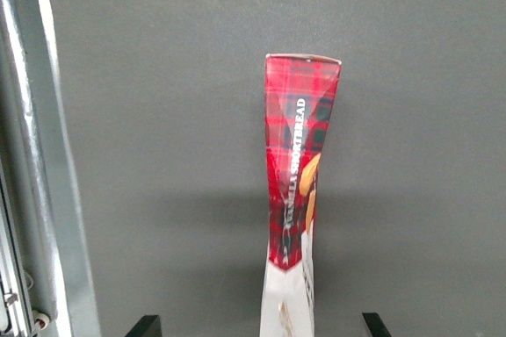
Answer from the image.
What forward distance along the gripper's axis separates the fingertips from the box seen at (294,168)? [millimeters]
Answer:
Around 36 mm forward.
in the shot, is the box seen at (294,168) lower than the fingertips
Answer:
No.
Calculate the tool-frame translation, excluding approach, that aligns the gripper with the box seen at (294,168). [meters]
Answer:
To line the gripper up with the box seen at (294,168) in its own frame, it should move 0.018 m right and 0.069 m up.
